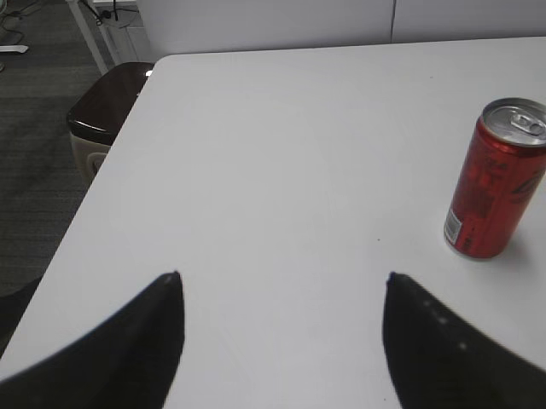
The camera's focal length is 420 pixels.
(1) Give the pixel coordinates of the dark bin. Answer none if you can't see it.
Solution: (105,106)
